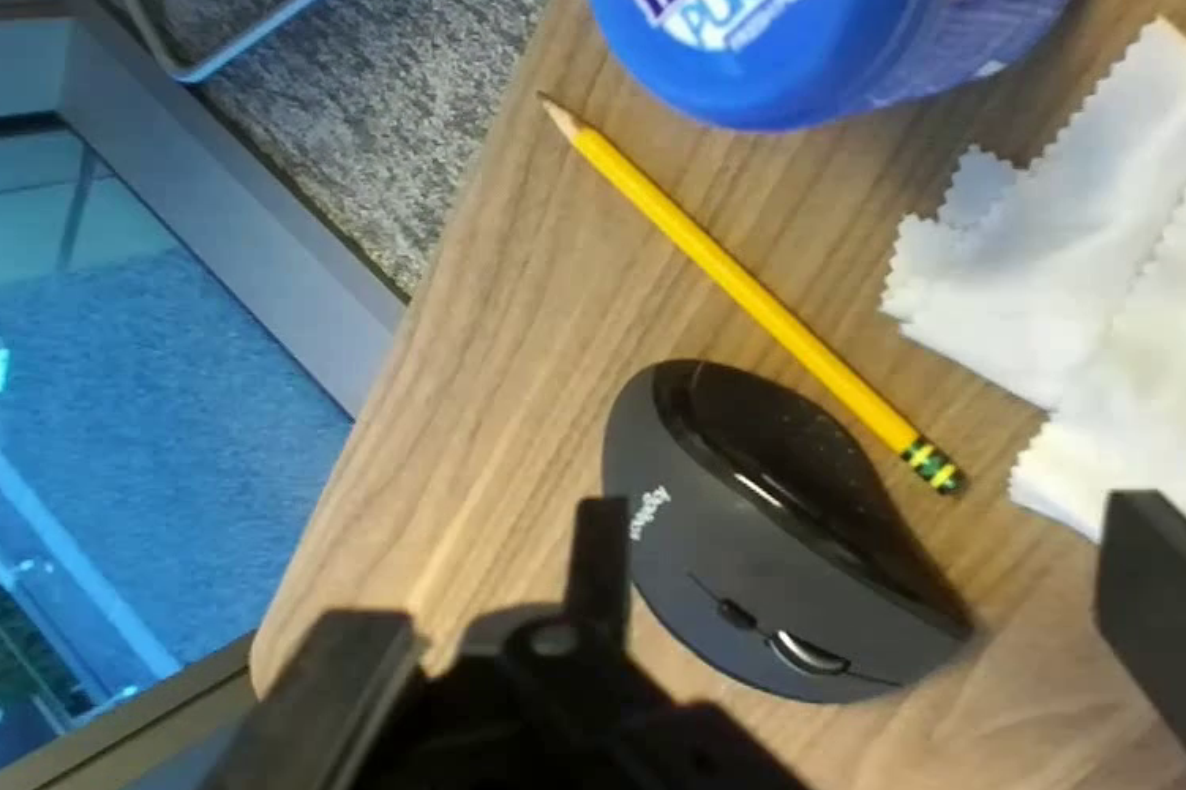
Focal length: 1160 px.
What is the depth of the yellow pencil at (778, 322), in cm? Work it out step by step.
Real size ≈ 14.8 cm
Opposite edges: (542, 102), (959, 491)
Size in pixels = √((959 - 542)² + (491 - 102)²) = 570 px
Depth = focal length × real size / size in pixels = 1160 × 14.8 / 570 = 30.1 cm
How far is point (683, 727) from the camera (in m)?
0.09
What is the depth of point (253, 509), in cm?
128.0
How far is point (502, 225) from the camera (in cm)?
33.1
